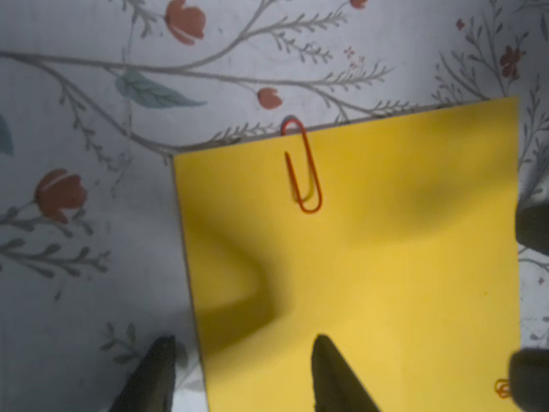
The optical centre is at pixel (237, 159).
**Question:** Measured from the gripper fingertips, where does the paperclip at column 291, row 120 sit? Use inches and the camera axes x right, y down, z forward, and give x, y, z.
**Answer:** (0.6, -2.5, 0.4)

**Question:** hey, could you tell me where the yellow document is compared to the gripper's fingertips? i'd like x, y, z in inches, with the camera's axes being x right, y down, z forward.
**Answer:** (2.3, -0.5, 1.3)

